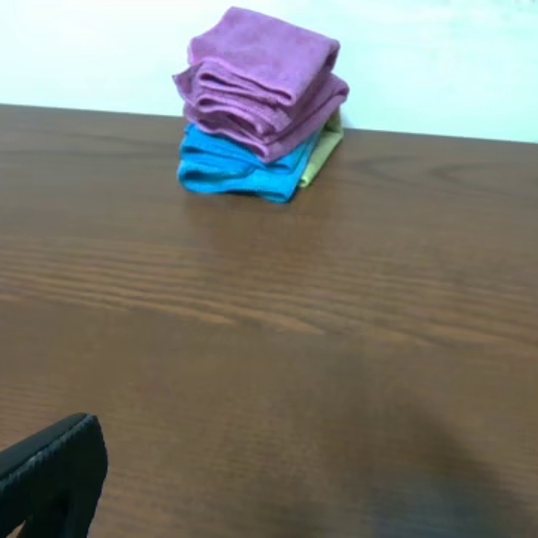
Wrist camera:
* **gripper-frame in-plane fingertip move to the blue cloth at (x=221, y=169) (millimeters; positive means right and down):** [-95, 43]
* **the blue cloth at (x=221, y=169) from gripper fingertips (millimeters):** 390
